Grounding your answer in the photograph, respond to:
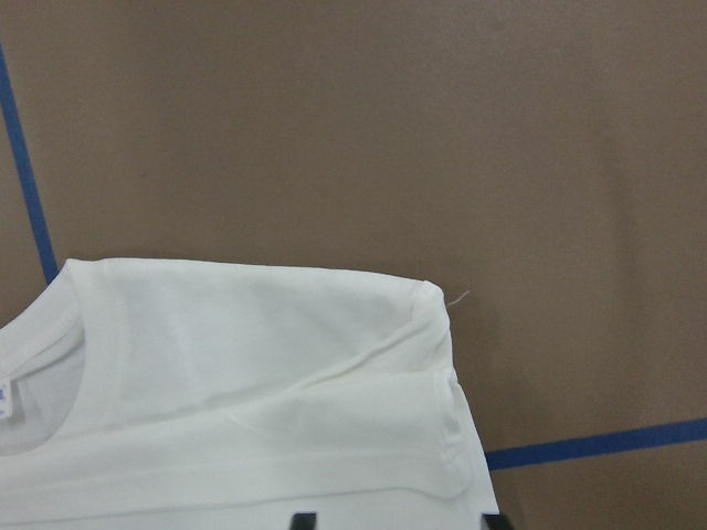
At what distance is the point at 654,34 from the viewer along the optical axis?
0.736 feet

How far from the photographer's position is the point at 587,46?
0.230 meters

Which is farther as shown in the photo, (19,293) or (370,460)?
(19,293)

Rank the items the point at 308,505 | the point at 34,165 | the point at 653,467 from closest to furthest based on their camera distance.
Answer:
the point at 653,467
the point at 308,505
the point at 34,165

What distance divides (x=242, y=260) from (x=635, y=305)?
0.193 m

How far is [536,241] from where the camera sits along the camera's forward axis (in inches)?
9.45

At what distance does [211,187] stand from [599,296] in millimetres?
201

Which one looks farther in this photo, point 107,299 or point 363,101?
point 107,299

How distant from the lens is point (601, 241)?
9.22 inches

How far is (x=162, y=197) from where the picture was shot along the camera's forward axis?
279mm

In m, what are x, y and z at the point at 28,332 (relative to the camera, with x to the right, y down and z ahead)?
(-0.194, 0.041, 0.302)

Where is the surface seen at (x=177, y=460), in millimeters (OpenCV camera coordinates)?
(-99, 111, 286)

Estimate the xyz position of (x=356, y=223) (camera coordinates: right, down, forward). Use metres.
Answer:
(0.001, -0.020, 0.257)

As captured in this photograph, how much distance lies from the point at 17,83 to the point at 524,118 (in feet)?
0.923

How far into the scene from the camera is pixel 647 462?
236 mm

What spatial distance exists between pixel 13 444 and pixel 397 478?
0.234 m

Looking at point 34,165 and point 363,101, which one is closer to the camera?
point 363,101

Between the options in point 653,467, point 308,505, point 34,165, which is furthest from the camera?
point 34,165

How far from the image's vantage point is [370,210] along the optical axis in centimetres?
25.5

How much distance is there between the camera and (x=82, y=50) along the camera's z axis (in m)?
0.283

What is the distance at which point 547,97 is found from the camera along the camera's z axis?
0.235m

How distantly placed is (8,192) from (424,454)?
279 millimetres

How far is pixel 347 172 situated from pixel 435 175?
44mm
